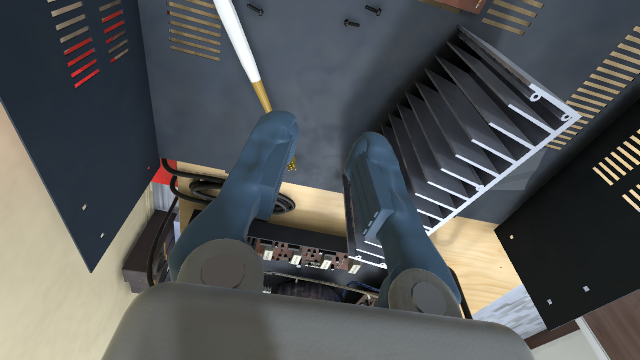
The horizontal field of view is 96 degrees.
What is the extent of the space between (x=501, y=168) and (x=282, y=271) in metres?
0.35

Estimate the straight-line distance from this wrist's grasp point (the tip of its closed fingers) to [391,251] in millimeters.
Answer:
53

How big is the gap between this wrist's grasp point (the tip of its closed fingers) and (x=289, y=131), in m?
0.02

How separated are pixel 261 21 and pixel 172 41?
0.07 metres

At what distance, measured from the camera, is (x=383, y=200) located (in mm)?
95

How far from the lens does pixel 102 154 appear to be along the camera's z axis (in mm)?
204

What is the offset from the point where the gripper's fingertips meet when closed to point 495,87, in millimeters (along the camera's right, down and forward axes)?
(100, -39, 45)

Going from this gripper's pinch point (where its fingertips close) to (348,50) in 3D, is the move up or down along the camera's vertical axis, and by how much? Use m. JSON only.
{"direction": "up", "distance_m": 0.089}

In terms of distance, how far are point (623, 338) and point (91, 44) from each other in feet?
9.74

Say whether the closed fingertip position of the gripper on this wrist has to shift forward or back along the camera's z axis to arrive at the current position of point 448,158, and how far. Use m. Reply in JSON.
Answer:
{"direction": "forward", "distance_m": 0.072}

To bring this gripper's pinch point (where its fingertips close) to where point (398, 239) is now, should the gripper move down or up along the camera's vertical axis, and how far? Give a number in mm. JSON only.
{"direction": "down", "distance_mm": 33}

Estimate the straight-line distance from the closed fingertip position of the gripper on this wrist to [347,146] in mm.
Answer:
177

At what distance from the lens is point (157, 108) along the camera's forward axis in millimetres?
268

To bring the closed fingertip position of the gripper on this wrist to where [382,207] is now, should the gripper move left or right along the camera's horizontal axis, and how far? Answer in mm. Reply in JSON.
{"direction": "right", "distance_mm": 19}

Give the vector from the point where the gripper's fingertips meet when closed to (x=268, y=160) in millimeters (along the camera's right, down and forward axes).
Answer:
(-18, 8, -28)

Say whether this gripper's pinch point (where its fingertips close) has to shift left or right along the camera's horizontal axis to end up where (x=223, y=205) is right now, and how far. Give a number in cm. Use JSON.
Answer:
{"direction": "left", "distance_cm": 2.7}

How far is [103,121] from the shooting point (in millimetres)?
198

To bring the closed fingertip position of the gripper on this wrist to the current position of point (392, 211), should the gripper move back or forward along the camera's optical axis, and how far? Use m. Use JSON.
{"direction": "back", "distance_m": 0.029}

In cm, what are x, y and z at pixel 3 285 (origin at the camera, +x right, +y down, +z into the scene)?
(-66.1, 22.0, 60.2)

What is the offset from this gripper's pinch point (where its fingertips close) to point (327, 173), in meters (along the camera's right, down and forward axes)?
(0.007, 0.008, 0.199)
